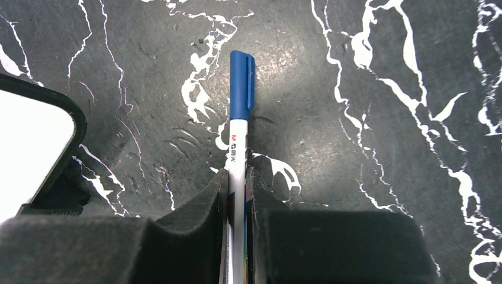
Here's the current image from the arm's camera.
Input: please estimate depth for the blue marker cap near [241, 59]
Output: About 14.5 centimetres.
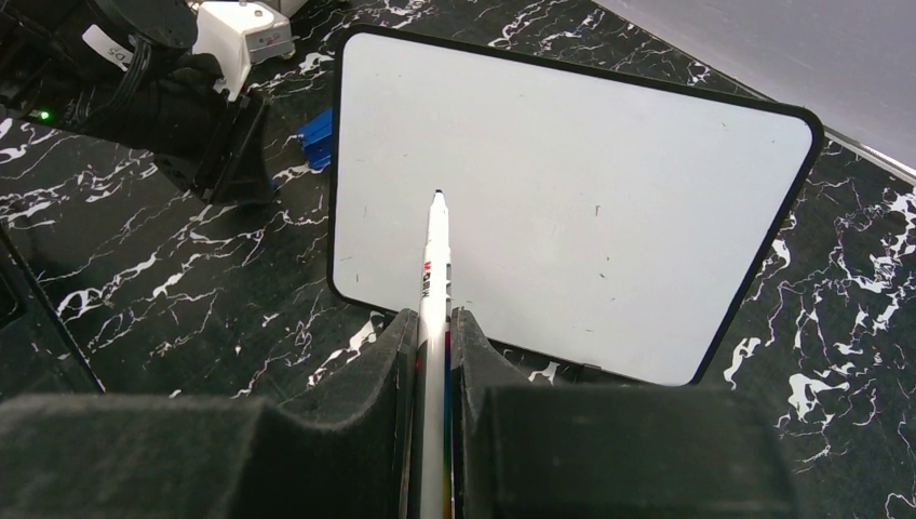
Input: please estimate depth for the marker near [430, 438]
Output: About 11.4 centimetres.
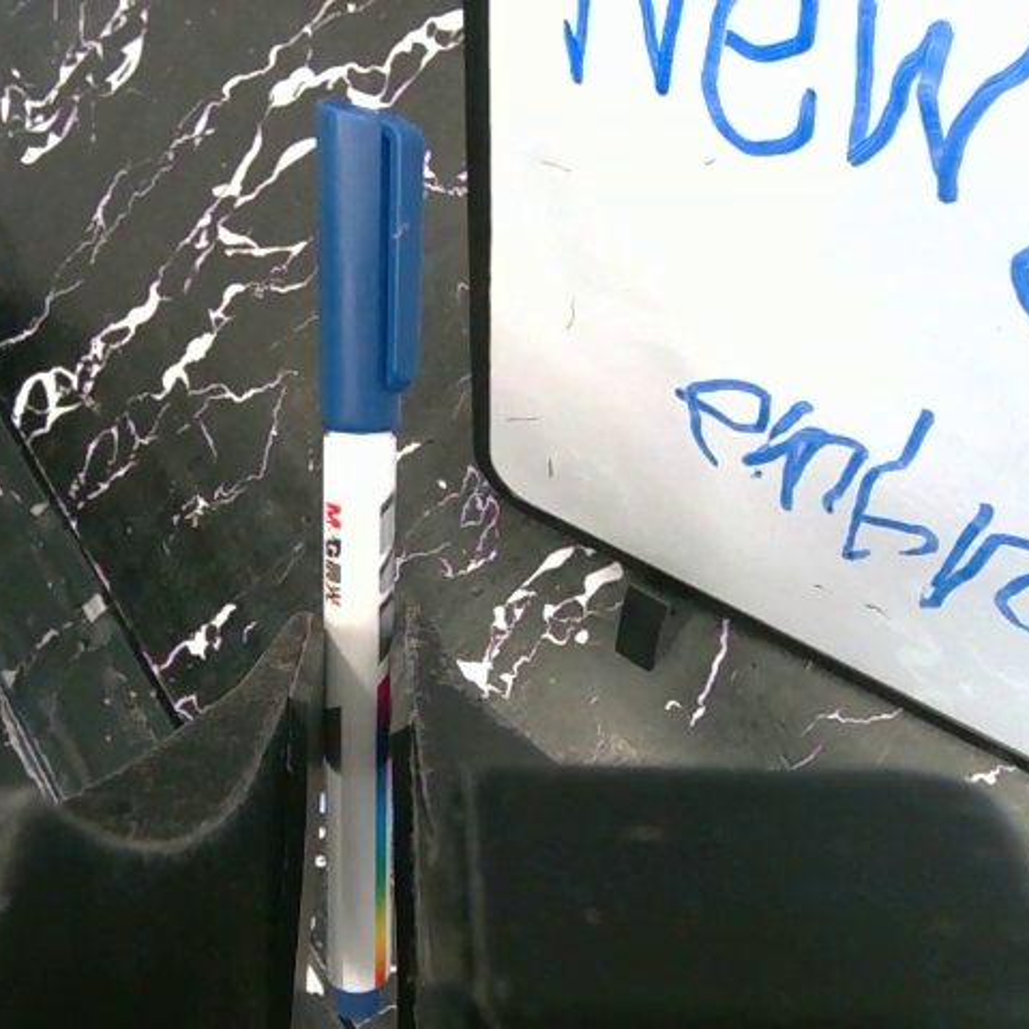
Input: please estimate depth for the blue marker cap near [371, 144]
Output: About 11.1 centimetres.
